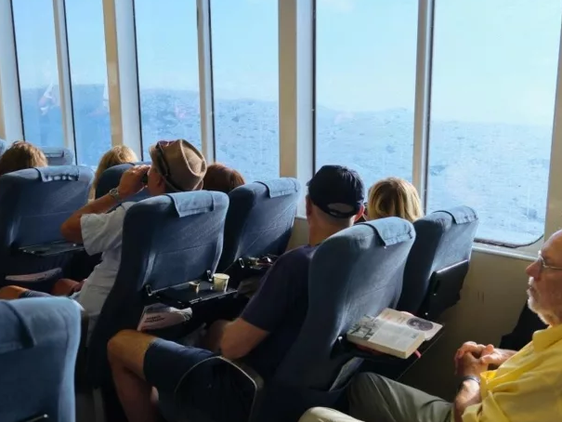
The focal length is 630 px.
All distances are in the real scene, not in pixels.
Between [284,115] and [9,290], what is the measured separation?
6.34 ft

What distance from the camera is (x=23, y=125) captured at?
245 inches

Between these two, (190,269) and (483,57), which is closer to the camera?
(190,269)

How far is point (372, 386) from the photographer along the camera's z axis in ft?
7.00

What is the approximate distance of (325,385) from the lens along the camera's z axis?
195 cm

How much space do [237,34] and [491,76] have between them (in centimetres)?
179

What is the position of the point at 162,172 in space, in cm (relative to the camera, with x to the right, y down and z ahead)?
(-50, -16, 262)

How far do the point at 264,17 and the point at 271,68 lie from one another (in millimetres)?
333

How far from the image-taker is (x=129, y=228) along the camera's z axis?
2.07 meters

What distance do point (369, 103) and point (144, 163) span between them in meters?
1.37

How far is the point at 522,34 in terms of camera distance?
3070 mm

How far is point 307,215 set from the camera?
222 cm

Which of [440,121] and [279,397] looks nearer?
[279,397]

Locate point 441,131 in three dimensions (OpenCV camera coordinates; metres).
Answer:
(0.86, -0.43, 3.42)

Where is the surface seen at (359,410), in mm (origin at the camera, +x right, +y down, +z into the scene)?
(261, 664, 2141)

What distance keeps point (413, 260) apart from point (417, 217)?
0.30m

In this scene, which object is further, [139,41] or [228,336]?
[139,41]

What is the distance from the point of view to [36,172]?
2.55 metres

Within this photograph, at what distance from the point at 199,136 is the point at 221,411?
2.94 metres

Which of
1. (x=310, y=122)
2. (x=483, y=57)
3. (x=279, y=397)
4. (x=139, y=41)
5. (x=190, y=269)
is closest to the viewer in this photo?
(x=279, y=397)

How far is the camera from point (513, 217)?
10.5ft

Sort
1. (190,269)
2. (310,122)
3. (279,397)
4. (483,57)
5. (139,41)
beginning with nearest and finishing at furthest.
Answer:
1. (279,397)
2. (190,269)
3. (483,57)
4. (310,122)
5. (139,41)

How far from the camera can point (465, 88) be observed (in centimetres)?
331
